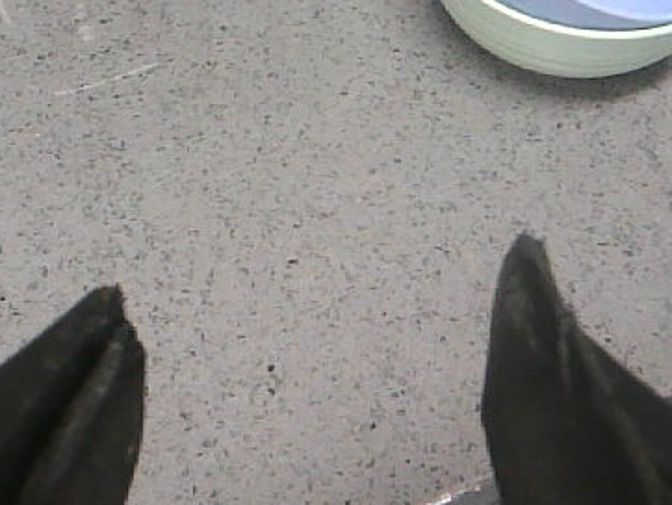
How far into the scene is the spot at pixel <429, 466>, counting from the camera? Roughly 30.5 cm from the viewpoint.
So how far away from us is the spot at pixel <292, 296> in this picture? About 33.3 cm from the camera.
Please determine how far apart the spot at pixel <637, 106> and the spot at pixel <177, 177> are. ~19.1 cm
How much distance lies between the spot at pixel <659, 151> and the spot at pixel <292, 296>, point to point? Around 16.0 cm.
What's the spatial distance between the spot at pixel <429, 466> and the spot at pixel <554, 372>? 21.2 cm or so.
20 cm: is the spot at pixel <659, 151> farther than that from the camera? yep
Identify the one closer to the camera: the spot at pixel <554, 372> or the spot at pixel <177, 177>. The spot at pixel <554, 372> sits closer.
